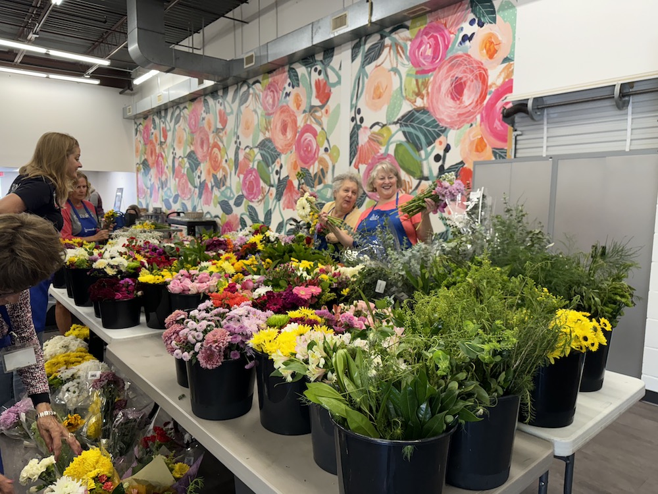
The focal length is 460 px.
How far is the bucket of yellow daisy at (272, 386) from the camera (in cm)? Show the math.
Opposite edges: (301, 307), (284, 435)
Real span ≈ 31.5 cm
Apparent span = sqrt((301 - 284)^2 + (435 - 307)^2) = 129 px
Distance from the camera = focal length * real span / apparent span = 460 * 31.5 / 129 = 112.3 cm
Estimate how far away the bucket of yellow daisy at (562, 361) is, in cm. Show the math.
Opposite edges: (587, 313), (544, 428)
Real span ≈ 29.8 cm
Apparent span = sqrt((587 - 544)^2 + (428 - 313)^2) = 123 px
Distance from the camera = focal length * real span / apparent span = 460 * 29.8 / 123 = 111.4 cm
